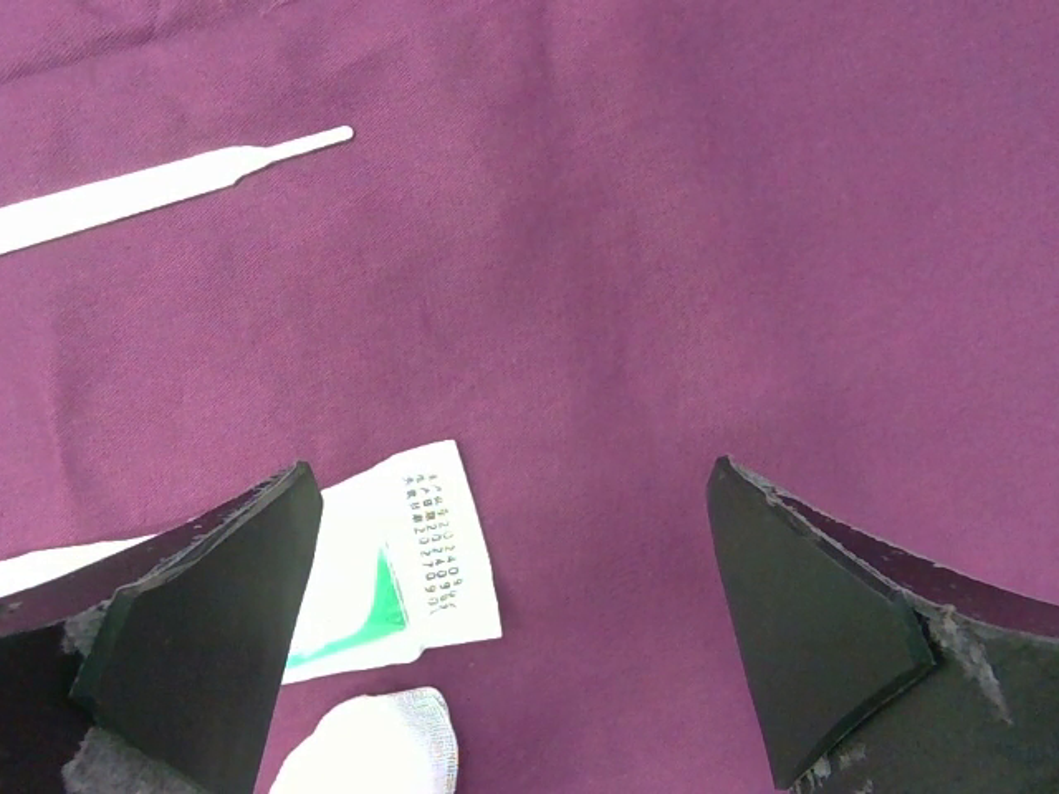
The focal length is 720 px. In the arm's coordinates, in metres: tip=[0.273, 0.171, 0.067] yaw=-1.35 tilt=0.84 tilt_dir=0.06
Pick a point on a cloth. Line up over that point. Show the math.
Cloth: pixel (798, 235)
Going straight down, the gripper lands at: (480, 446)
Offset right in the picture ≈ 0.096 m
Offset up in the picture ≈ 0.062 m
Picture right, in the arm's axes = (cos(yaw), sin(yaw)) = (cos(-1.35), sin(-1.35)) = (0.219, -0.976)
Picture up, in the arm's axes = (-sin(yaw), cos(yaw)) = (0.976, 0.219)
Move = offset right × picture right + offset up × picture up = 0.096 × (0.219, -0.976) + 0.062 × (0.976, 0.219) = (0.082, -0.080) m
Goal = tip + move = (0.273, 0.171) + (0.082, -0.080) = (0.355, 0.091) m
Distance to move = √(0.082² + (-0.080)²) = 0.115 m
Lined up already (within 0.02 m)? 0.115 ≥ 0.02, so no
